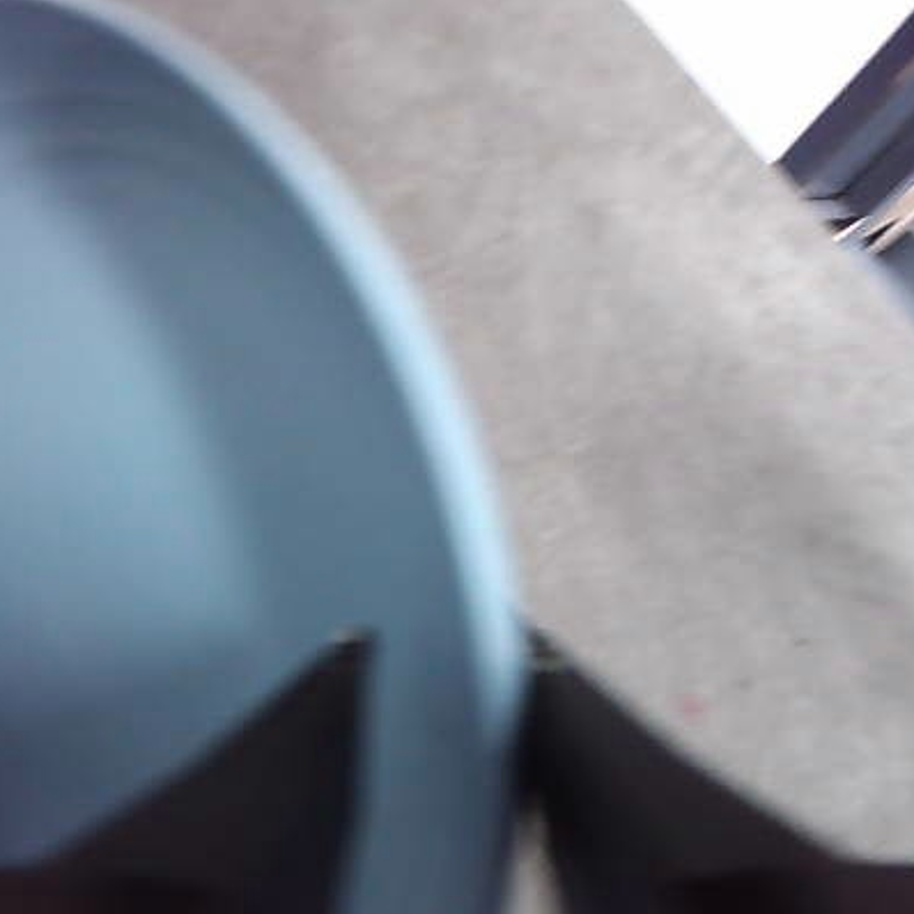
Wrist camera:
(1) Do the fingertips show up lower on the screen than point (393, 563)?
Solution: Yes.
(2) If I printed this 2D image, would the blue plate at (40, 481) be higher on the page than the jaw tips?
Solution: Yes.
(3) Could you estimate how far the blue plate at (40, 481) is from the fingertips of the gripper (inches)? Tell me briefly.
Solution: From the end effector fingertips to the blue plate at (40, 481) it is 3.9 in.
